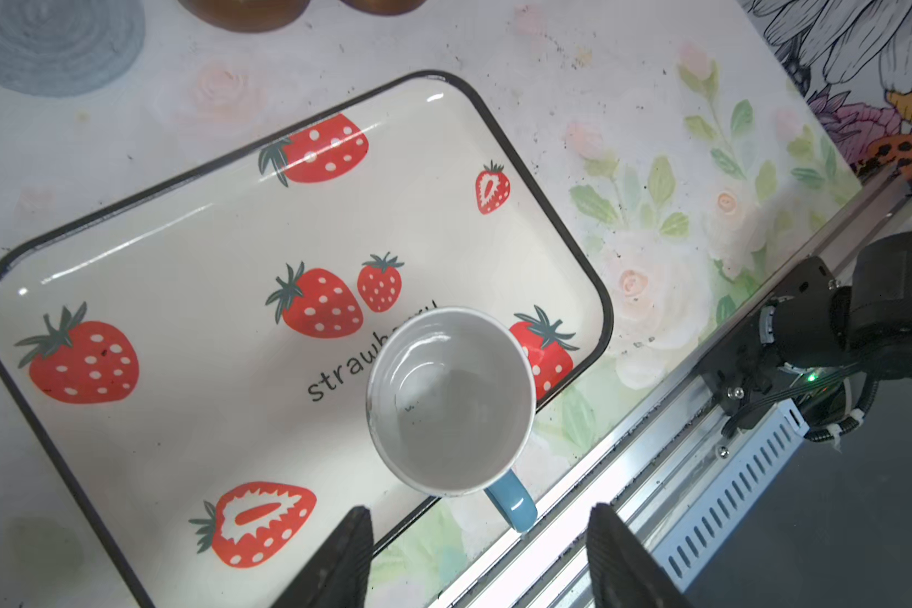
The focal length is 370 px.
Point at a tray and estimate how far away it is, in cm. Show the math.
Location: (185, 326)
Endpoints: (199, 168), (415, 516)
Size in pixels = sqrt((415 - 199)^2 + (516 - 168)^2) = 410 px
Physical size: about 26.8 cm
Depth = focal length * physical size / size in pixels = 370 * 26.8 / 410 = 24.2 cm
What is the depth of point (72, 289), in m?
0.230
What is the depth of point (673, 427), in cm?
32.6
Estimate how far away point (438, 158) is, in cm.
31.2
